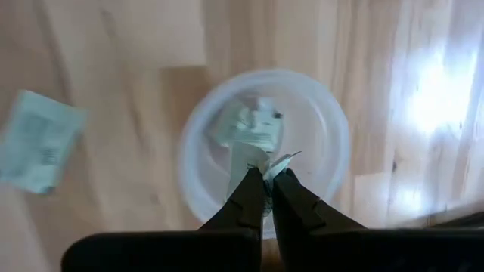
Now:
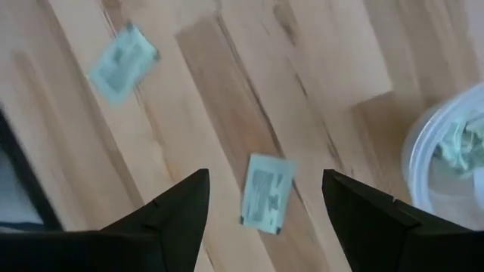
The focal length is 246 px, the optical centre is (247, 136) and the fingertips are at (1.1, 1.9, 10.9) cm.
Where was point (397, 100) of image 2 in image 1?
[207, 76]
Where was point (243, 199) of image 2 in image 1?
[3, 145]
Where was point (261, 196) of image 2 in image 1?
[30, 146]
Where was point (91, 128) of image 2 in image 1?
out of view
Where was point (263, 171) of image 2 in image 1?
[38, 116]
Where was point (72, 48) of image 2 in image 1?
out of view
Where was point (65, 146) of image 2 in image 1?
out of view
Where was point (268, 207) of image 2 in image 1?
[40, 160]
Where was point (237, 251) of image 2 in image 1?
out of view
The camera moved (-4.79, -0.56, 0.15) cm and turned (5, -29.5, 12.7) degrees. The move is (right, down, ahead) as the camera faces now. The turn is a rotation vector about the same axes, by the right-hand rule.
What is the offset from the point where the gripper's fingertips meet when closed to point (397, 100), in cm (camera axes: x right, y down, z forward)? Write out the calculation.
Match in image 1: (207, 76)
Lens distortion: small
With the camera's turn undone = (207, 76) rotated by (-5, 29.5, -12.7) degrees = (326, 93)
Disparity in x = 326 − 397 = -71 px
Pixels from centre = 326 − 247 = 79 px
Depth = (focal length × move right − pixels from centre × move ahead) ÷ disparity = (246 × (-4.79) − 79 × 0.15) ÷ (-71) = (-1178.34 − 11.85) ÷ (-71) = -1190.19 ÷ (-71) = 16.8 cm
Right of the camera ≈ 10.4 cm
Down from the camera ≈ -2.5 cm
Offset = (right, down, depth) − fingertips = (10.4, -2.5, 16.8) − (1.1, 1.9, 10.9) = (9.3, -4.4, 5.9) cm
If I closed now, would that point be between the fingertips? no
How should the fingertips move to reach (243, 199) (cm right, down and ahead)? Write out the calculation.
Match in image 1: (3, 145)
Lens distortion: small
With the camera's turn undone = (3, 145) rotated by (-5, 29.5, -12.7) degrees = (185, 190)
Disparity in x = 185 − 243 = -58 px
Pixels from centre = 185 − 247 = -62 px
Depth = (focal length × move right − pixels from centre × move ahead) ÷ disparity = (246 × (-4.79) − (-62) × 0.15) ÷ (-58) = (-1178.34 − (-9.3)) ÷ (-58) = -1169.04 ÷ (-58) = 20.2 cm
Right of the camera = (x − centre x) × depth ÷ focal length = (243 − 247) × 20.2 ÷ 246 = -0.3 cm
Down from the camera = (y − centre y) × depth ÷ focal length = (199 − 136) × 20.2 ÷ 246 = 5.2 cm
Offset = (right, down, depth) − fingertips = (-0.3, 5.2, 20.2) − (1.1, 1.9, 10.9) = (-1.4, 3.3, 9.3) cm
If I closed now, would that point be between the fingertips? no
